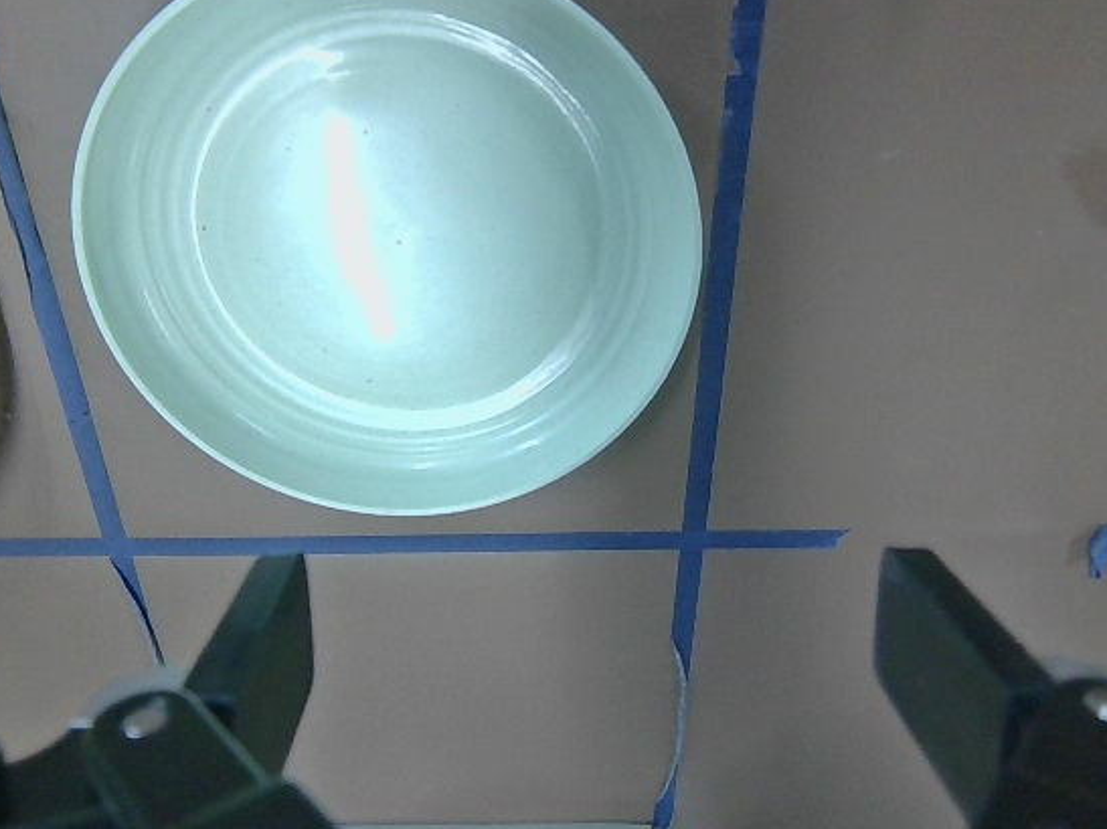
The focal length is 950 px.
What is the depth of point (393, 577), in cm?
39.6
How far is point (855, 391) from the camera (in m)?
0.351
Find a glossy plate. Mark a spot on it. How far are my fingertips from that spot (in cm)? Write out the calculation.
Where the fingertips would meet: pixel (591, 571), depth ≈ 15.9 cm
Glossy plate: pixel (389, 217), depth ≈ 31.0 cm
Forward = object depth - fingertip depth = 31.0 - 15.9 = 15.1 cm
Right of the fingertips ≈ -5.5 cm
Down from the fingertips ≈ -7.9 cm
Distance = √(forward² + right² + down²) = √(15.1² + (-5.5)² + (-7.9)²) = 17.9 cm
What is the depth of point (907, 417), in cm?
35.7
